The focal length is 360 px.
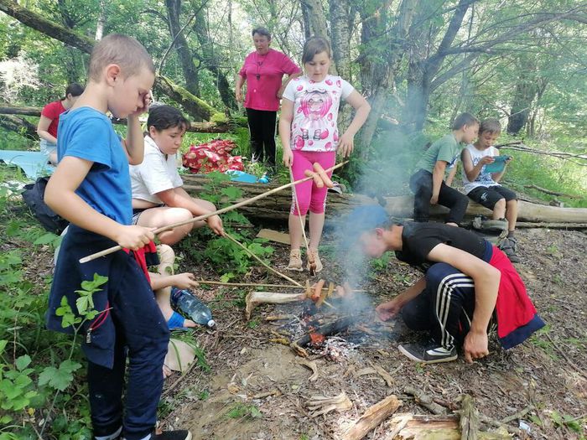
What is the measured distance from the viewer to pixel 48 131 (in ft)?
16.8

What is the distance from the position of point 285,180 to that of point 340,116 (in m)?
1.41

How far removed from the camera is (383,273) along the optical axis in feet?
12.9

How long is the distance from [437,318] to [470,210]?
3290 millimetres

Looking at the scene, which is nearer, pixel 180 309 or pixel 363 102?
pixel 180 309

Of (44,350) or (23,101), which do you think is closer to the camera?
(44,350)

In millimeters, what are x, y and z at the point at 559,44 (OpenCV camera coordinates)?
(4018, -2657, 5414)

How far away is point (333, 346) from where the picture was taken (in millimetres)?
2684

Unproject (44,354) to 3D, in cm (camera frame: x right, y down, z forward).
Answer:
(-151, 82, 218)

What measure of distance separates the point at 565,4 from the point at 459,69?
1760mm

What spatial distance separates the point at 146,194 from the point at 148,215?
0.25 meters

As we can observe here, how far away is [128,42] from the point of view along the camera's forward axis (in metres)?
1.61

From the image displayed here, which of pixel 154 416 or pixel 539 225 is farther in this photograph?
pixel 539 225

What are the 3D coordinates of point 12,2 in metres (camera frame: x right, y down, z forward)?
(-6.13, -4.75, 7.82)

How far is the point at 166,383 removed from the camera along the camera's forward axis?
233 cm

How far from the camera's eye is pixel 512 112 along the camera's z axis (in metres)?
14.2

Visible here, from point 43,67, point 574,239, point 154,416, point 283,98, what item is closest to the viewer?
point 154,416

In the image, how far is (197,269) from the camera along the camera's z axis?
11.8 feet

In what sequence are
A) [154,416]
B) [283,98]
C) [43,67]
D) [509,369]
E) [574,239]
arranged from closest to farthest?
1. [154,416]
2. [509,369]
3. [283,98]
4. [574,239]
5. [43,67]

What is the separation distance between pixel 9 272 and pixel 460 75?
548 inches

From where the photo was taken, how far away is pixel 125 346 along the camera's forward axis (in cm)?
193

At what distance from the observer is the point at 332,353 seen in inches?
102

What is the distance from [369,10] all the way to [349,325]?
13.7 ft
